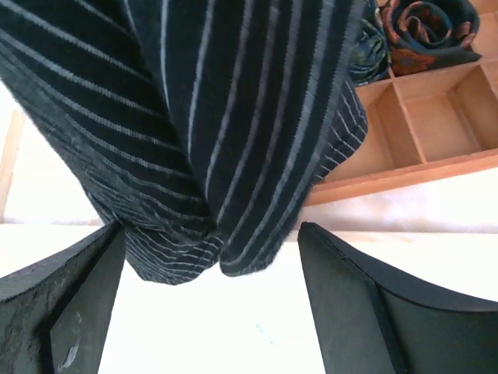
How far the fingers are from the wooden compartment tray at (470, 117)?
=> 32.6 cm
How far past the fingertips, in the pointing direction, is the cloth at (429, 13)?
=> 25.6 cm
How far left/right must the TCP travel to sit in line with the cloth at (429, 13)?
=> 20.1 cm right
